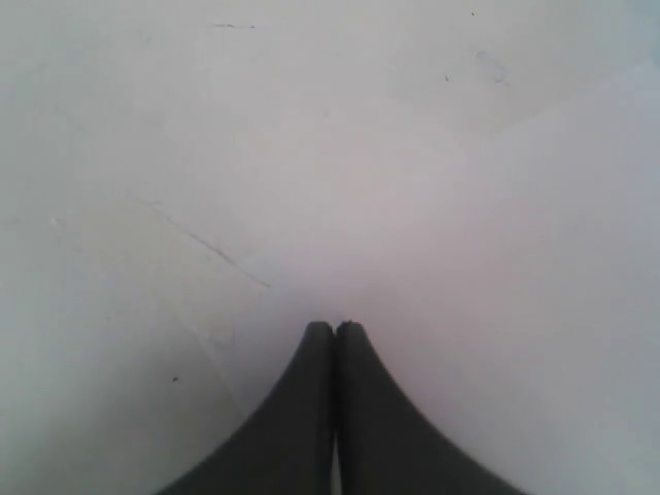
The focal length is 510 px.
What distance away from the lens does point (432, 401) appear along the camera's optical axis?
13.4 cm

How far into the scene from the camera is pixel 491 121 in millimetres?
202

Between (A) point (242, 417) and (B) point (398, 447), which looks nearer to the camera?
(B) point (398, 447)

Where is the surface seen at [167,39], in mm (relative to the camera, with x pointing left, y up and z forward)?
(51, 59, 164)

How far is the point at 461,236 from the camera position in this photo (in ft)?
0.546

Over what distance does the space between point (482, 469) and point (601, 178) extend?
0.179 metres

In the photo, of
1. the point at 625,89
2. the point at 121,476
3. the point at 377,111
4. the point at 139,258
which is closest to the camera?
the point at 121,476

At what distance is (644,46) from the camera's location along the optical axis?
289 mm

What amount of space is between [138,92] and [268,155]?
0.042 metres

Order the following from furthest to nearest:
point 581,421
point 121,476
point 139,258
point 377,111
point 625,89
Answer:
1. point 625,89
2. point 377,111
3. point 581,421
4. point 139,258
5. point 121,476

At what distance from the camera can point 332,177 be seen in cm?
16.0

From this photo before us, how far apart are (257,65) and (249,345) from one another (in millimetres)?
96

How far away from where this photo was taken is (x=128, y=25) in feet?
0.530

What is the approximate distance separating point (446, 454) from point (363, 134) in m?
0.122

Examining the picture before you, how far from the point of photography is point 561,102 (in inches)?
8.91

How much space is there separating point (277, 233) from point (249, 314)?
26 mm

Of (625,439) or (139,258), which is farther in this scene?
(625,439)

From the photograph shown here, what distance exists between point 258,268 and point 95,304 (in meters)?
0.040

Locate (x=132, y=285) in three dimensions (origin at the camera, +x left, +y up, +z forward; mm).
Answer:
(47, -14, 122)

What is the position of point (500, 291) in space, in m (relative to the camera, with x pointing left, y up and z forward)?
(-0.054, -0.021, 0.161)

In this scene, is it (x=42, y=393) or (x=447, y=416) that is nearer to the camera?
(x=42, y=393)

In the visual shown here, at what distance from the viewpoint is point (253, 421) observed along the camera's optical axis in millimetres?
77

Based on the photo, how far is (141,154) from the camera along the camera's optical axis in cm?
14.1
